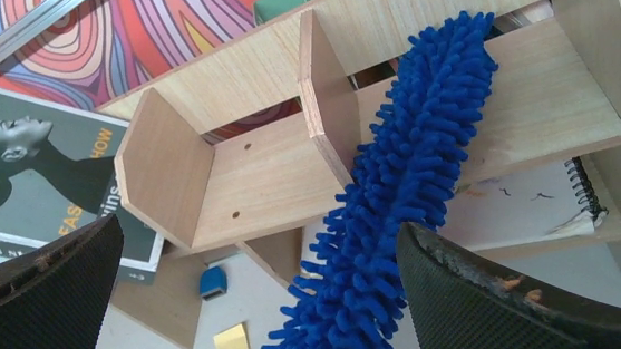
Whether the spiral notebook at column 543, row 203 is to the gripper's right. Yes
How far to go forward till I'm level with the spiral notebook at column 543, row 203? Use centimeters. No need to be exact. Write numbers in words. Sixteen centimetres
